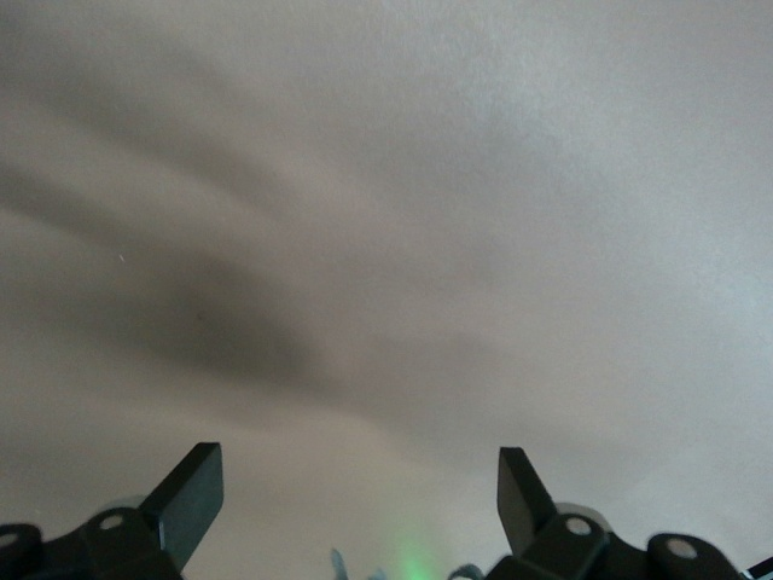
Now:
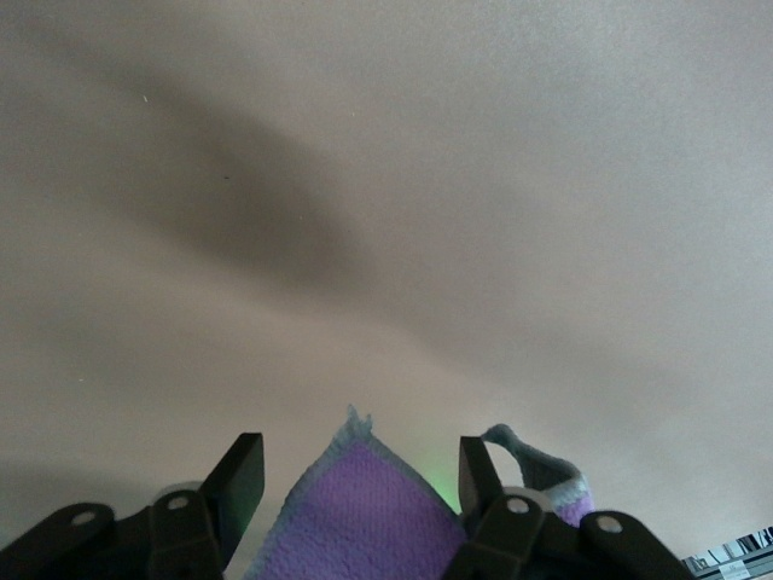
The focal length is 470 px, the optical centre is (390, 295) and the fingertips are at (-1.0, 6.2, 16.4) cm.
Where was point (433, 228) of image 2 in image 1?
[399, 348]
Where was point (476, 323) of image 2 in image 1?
[444, 422]
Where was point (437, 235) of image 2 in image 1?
[404, 352]
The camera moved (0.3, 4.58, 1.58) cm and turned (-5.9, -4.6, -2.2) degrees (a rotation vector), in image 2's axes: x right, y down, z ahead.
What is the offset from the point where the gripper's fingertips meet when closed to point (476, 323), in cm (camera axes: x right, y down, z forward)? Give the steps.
Match in image 1: (444, 422)
Lens distortion: small
Corrected for the turn = (444, 422) rotated by (5.9, 4.6, 2.2) degrees = (477, 375)
Shift in y = 375 − 323 = 52 px
Pixels from centre = 375 − 295 = 80 px
Depth = (focal length × move down − pixels from centre × move ahead) ÷ shift = (470 × 4.58 − 80 × 1.58) ÷ 52 = (2152.6 − 126.4) ÷ 52 = 2026.2 ÷ 52 = 39.0 cm
Right of the camera = (x − centre x) × depth ÷ focal length = (476 − 390) × 39.0 ÷ 470 = 7.1 cm
Down from the camera = (y − centre y) × depth ÷ focal length = (323 − 295) × 39.0 ÷ 470 = 2.3 cm
Offset = (right, down, depth) − fingertips = (7.1, 2.3, 39.0) − (-1.0, 6.2, 16.4) = (8.1, -3.9, 22.6) cm
If I closed now, would that point be between the fingertips? no
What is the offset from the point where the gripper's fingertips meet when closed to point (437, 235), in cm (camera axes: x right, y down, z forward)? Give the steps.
Match in image 1: (404, 352)
Lens distortion: small
Corrected for the turn = (404, 352) rotated by (5.9, 4.6, 2.2) degrees = (440, 305)
Shift in y = 305 − 235 = 70 px
Pixels from centre = 305 − 295 = 10 px
Depth = (focal length × move down − pixels from centre × move ahead) ÷ shift = (470 × 4.58 − 10 × 1.58) ÷ 70 = (2152.6 − 15.8) ÷ 70 = 2136.8 ÷ 70 = 30.5 cm
Right of the camera = (x − centre x) × depth ÷ focal length = (437 − 390) × 30.5 ÷ 470 = 3.0 cm
Down from the camera = (y − centre y) × depth ÷ focal length = (235 − 295) × 30.5 ÷ 470 = -3.9 cm
Offset = (right, down, depth) − fingertips = (3.0, -3.9, 30.5) − (-1.0, 6.2, 16.4) = (4.0, -10.1, 14.1) cm
If I closed now, would that point be between the fingertips? no
